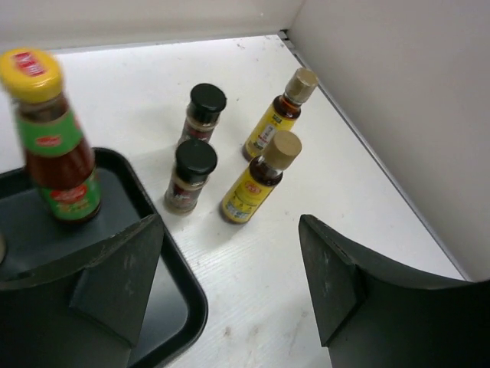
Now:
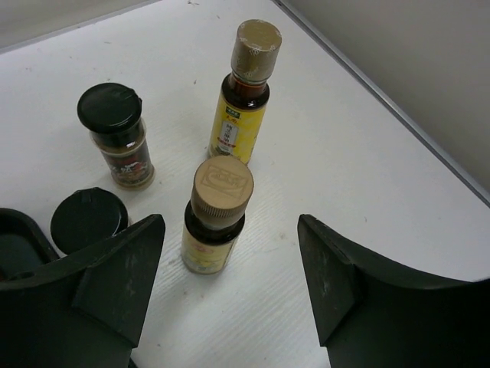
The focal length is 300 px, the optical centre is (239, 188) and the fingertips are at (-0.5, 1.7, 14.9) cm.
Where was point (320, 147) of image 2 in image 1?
[318, 162]
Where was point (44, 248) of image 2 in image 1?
[136, 183]
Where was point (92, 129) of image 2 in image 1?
[195, 103]
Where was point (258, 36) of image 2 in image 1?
[307, 77]
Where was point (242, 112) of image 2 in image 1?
[283, 119]
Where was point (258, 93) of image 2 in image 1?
[296, 110]
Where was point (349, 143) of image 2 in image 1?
[338, 163]
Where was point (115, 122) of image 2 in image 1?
[208, 106]
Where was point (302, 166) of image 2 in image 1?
[305, 172]
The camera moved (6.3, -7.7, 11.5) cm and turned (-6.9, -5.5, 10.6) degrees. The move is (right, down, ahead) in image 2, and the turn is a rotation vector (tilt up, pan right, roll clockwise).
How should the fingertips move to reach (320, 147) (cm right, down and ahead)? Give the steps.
Same point in image 1: (318, 162)
Lens distortion: small
Without the rotation = (318, 162) rotated by (6.9, 5.5, -10.6) degrees = (342, 106)
Shift in y = 106 − 147 = -41 px
Pixels from centre = 106 − 188 = -82 px
Depth = (focal length × move down − pixels from centre × move ahead) / shift = (300 × (-7.7) − (-82) × 11.5) / (-41) = (-2310 − (-943)) / (-41) = -1367 / (-41) = 33.3 cm
Right of the camera = (x − centre x) × depth / focal length = (320 − 239) × 33.3 / 300 = 9.0 cm
Down from the camera = (y − centre y) × depth / focal length = (147 − 188) × 33.3 / 300 = -4.6 cm
From the fingertips = (right, down, depth) − fingertips = (9.0, -4.6, 33.3) − (-0.5, 1.7, 14.9) = (9.5, -6.3, 18.4) cm
Would closing now pinch that exact spot? no
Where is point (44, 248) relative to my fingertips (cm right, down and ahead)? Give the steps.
Same point in image 1: (136, 183)
Lens distortion: small
Without the rotation = (136, 183) rotated by (6.9, 5.5, -10.6) degrees = (164, 164)
Shift in x = 164 − 44 = 120 px
Pixels from centre = 164 − 239 = -75 px
Depth = (focal length × move right − pixels from centre × move ahead) / shift = (300 × 6.3 − (-75) × 11.5) / 120 = (1890 − (-862.5)) / 120 = 2752.5 / 120 = 22.9 cm
Right of the camera ≈ -15.2 cm
Down from the camera ≈ 4.6 cm
From the fingertips = (right, down, depth) − fingertips = (-15.2, 4.6, 22.9) − (-0.5, 1.7, 14.9) = (-14.7, 2.9, 8.0) cm
Would closing now pinch that exact spot? no
